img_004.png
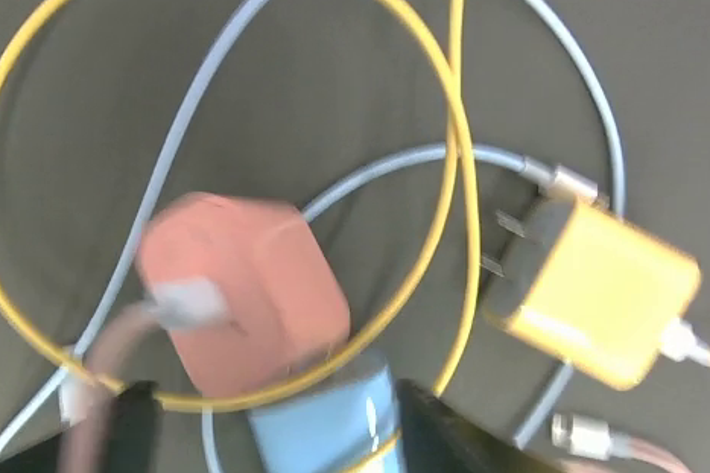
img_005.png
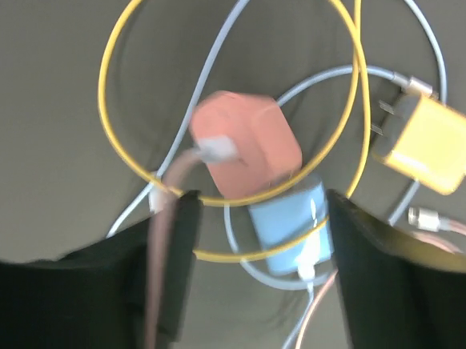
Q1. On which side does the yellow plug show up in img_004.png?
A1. Right.

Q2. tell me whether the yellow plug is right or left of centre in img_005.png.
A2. Right.

